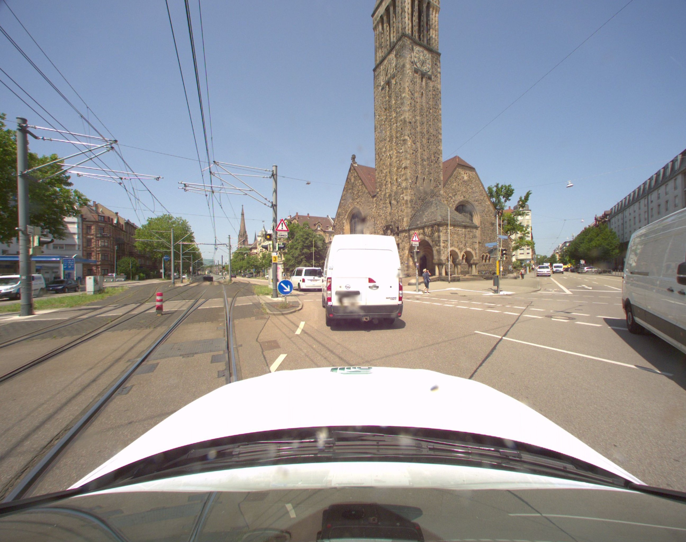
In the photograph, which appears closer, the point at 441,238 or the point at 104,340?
the point at 104,340

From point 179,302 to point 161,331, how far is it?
294 inches

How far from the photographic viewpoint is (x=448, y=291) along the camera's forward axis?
65.1 ft

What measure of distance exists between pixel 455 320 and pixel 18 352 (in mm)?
10268

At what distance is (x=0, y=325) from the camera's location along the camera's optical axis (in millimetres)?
7864

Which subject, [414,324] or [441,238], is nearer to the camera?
[414,324]

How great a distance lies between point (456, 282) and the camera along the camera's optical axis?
2765 cm

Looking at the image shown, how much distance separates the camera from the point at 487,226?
44.9m

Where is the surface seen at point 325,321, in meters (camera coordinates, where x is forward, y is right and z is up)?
(7.71, -0.67, -1.55)

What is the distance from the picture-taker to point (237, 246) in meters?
41.4

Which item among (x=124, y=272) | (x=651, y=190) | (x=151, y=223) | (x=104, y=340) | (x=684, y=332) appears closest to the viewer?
(x=684, y=332)

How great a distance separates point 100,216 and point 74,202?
51.4 metres

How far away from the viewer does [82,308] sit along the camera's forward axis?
38.0 feet

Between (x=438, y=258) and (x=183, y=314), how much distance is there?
26.0 metres

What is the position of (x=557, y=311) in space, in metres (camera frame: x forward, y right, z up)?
(9.65, 7.88, -1.55)

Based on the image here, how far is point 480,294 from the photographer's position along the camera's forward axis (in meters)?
17.9

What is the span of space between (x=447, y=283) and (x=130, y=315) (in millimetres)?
25169

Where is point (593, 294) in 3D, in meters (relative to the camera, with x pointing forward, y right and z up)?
(16.06, 15.39, -1.57)

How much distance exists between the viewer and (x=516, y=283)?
25.8 meters

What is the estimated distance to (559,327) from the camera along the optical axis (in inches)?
269

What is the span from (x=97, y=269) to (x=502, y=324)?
91990 millimetres

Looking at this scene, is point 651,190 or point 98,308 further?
point 651,190

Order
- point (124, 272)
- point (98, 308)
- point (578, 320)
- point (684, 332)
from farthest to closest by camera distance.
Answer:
point (124, 272) > point (98, 308) > point (578, 320) > point (684, 332)
